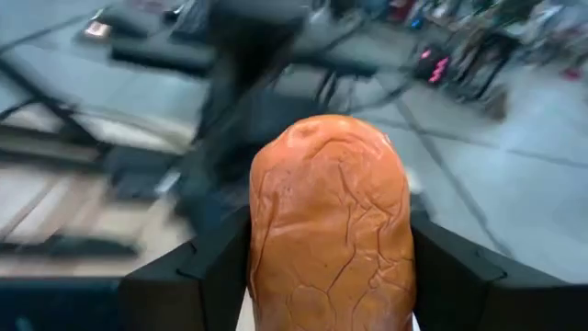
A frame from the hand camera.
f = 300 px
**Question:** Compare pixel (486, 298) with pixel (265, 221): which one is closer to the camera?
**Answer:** Pixel (486, 298).

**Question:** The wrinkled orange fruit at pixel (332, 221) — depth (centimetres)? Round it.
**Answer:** 8 cm.

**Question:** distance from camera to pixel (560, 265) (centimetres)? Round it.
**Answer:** 177 cm.

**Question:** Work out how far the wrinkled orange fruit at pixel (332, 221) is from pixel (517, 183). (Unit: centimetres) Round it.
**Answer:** 300 cm.

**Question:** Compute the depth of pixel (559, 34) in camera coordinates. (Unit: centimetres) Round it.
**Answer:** 422 cm.

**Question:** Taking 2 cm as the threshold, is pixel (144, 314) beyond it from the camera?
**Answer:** Yes.

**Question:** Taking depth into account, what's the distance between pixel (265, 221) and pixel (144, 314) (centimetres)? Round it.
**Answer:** 5 cm.

